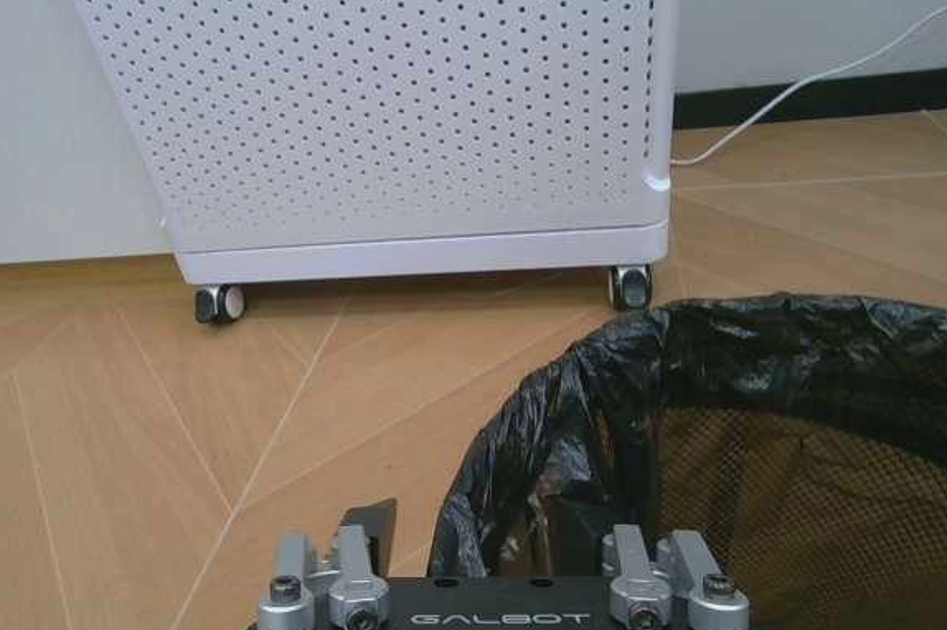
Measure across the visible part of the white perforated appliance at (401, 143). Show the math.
True size ≈ 53.3 cm
Edge pixels: (139, 143), (669, 143)
Size in the image = 669 - 139 = 530 px
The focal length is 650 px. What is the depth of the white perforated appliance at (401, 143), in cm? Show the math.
Distance = focal length × true size / size in the image = 650 × 53.3 / 530 = 65.4 cm
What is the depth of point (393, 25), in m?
0.562
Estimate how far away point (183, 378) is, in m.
0.719
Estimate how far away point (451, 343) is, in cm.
69.5
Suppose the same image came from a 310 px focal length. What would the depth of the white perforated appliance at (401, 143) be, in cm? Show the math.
Distance = focal length × true size / size in the image = 310 × 53.3 / 530 = 31.2 cm
